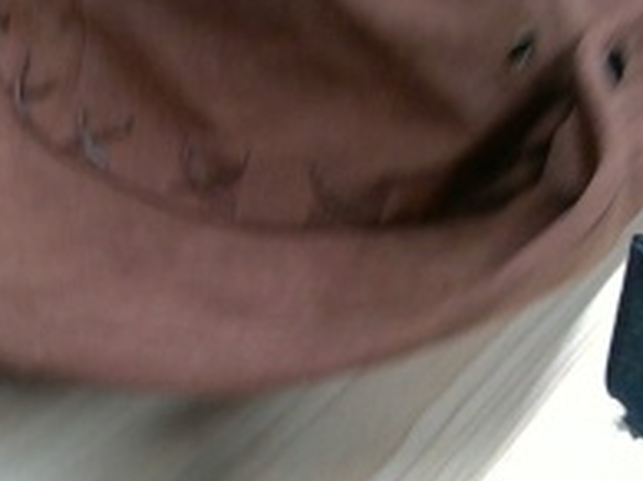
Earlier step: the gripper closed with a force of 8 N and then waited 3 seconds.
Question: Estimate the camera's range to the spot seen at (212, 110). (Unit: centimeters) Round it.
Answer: About 19 centimetres.

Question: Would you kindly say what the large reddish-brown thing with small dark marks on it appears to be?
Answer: A soft fabric item, possibly a hat

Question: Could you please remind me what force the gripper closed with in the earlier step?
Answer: 8 N

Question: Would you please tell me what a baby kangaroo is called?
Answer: A baby kangaroo is called a joey.

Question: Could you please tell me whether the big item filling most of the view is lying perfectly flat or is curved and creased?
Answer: It is curved and creased, with a deep fold towards the right.

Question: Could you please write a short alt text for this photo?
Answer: A blurry close-up of a soft, brownish item with a curved edge above a pale, streaky surface.

